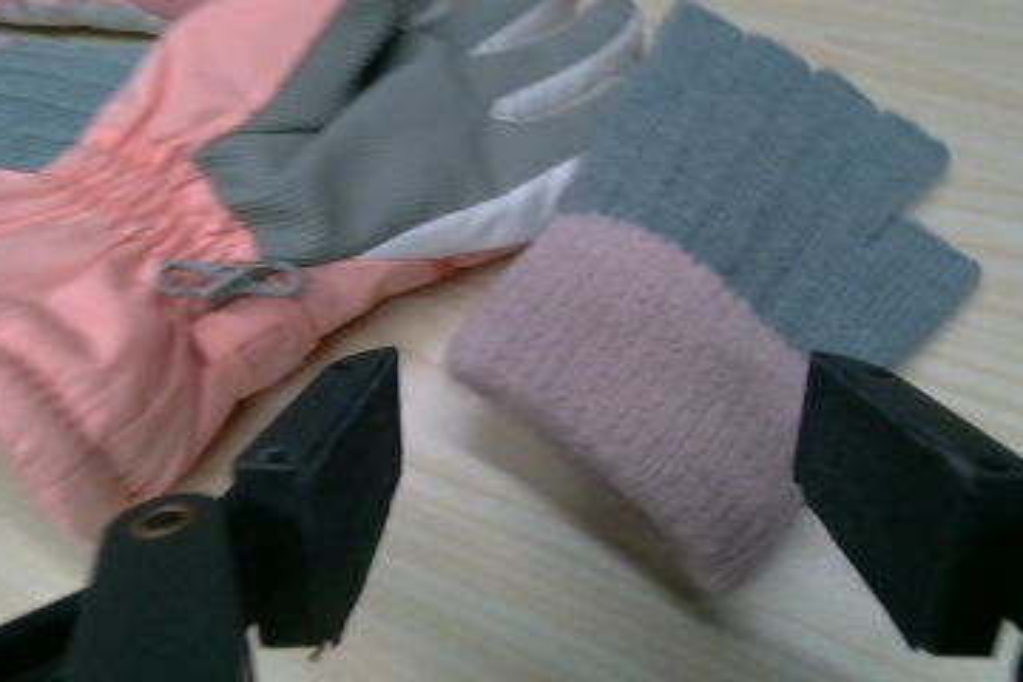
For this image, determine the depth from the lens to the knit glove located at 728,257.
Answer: The knit glove located at 728,257 sits about 155 millimetres away.
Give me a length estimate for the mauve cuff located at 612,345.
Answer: About 81 millimetres.
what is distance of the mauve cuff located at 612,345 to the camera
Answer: About 138 millimetres from the camera.
